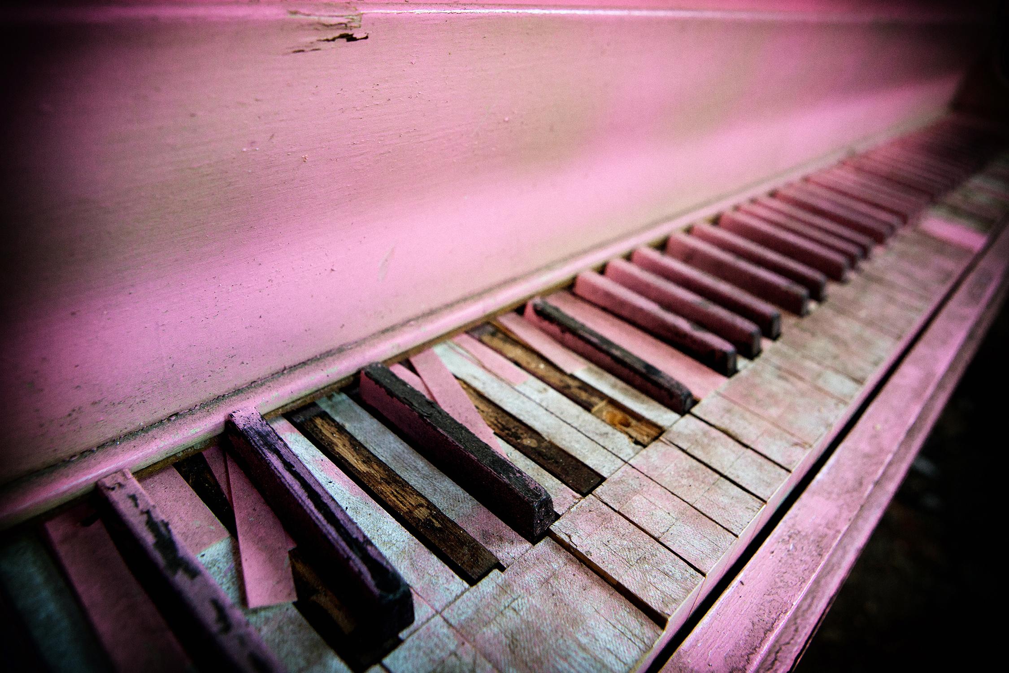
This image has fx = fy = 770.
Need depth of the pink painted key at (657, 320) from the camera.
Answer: The depth is 33.5 centimetres.
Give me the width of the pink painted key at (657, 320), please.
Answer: Best guess: 1.2 centimetres.
